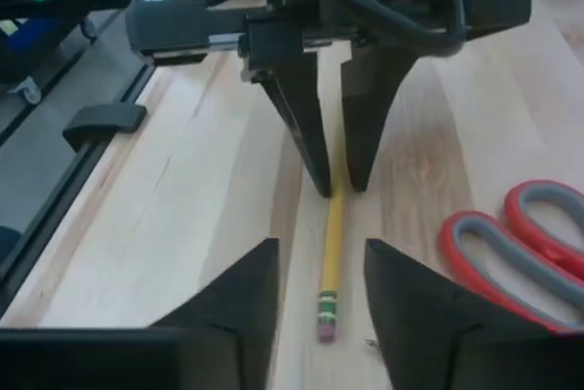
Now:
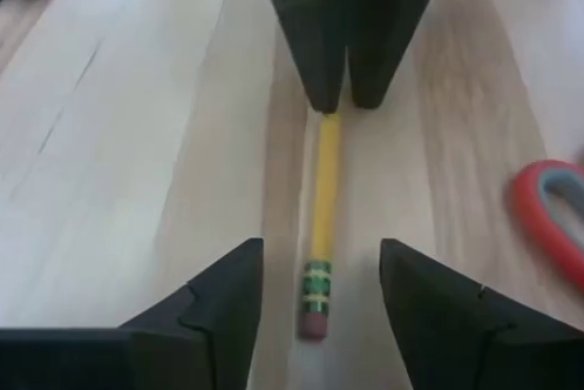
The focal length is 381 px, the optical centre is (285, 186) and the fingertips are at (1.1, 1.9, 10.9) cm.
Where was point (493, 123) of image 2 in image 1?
[434, 188]
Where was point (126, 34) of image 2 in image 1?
[185, 149]
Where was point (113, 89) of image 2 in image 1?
[177, 186]
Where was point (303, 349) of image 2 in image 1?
[320, 350]
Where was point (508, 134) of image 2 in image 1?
[445, 195]
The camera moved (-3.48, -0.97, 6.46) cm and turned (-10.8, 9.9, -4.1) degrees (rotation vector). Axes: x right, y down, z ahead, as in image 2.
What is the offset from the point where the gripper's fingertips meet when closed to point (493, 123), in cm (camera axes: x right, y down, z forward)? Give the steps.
In image 1: (434, 188)
Lens distortion: small
Without the rotation = (434, 188) rotated by (10.8, -9.9, 4.1) degrees = (366, 125)
Parallax in x = 366 − 493 = -127 px
Pixels from centre = 366 − 285 = 81 px
Depth = (focal length × move right − pixels from centre × move ahead) ÷ parallax = (381 × (-3.48) − 81 × 6.46) ÷ (-127) = (-1325.88 − 523.26) ÷ (-127) = -1849.14 ÷ (-127) = 14.6 cm
Right of the camera = (x − centre x) × depth ÷ focal length = (493 − 285) × 14.6 ÷ 381 = 8.0 cm
Down from the camera = (y − centre y) × depth ÷ focal length = (123 − 186) × 14.6 ÷ 381 = -2.4 cm
From the fingertips = (right, down, depth) − fingertips = (8.0, -2.4, 14.6) − (1.1, 1.9, 10.9) = (6.9, -4.3, 3.7) cm
If I closed now, would that point be between the fingertips? no
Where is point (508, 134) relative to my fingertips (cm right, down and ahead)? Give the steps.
In image 1: (445, 195)
Lens distortion: small
Without the rotation = (445, 195) rotated by (10.8, -9.9, 4.1) degrees = (375, 133)
Parallax in x = 375 − 508 = -133 px
Pixels from centre = 375 − 285 = 90 px
Depth = (focal length × move right − pixels from centre × move ahead) ÷ parallax = (381 × (-3.48) − 90 × 6.46) ÷ (-133) = (-1325.88 − 581.4) ÷ (-133) = -1907.28 ÷ (-133) = 14.3 cm
Right of the camera = (x − centre x) × depth ÷ focal length = (508 − 285) × 14.3 ÷ 381 = 8.4 cm
Down from the camera = (y − centre y) × depth ÷ focal length = (134 − 186) × 14.3 ÷ 381 = -2.0 cm
From the fingertips = (right, down, depth) − fingertips = (8.4, -2.0, 14.3) − (1.1, 1.9, 10.9) = (7.3, -3.9, 3.4) cm
If I closed now, would that point be between the fingertips? no
